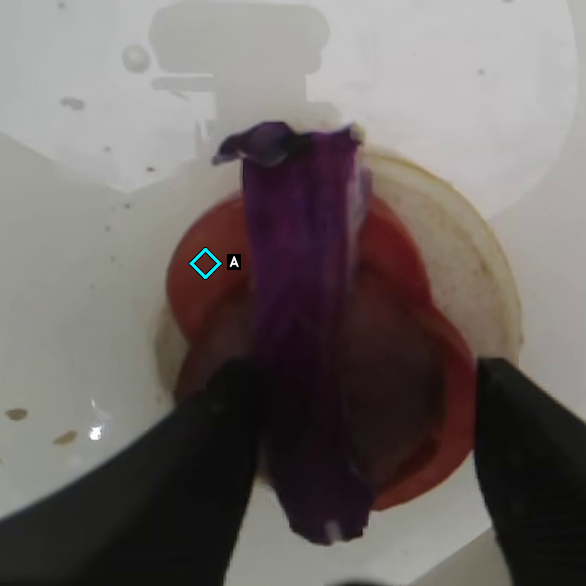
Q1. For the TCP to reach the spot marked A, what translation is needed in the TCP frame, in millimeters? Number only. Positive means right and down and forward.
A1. -34, -25, 15

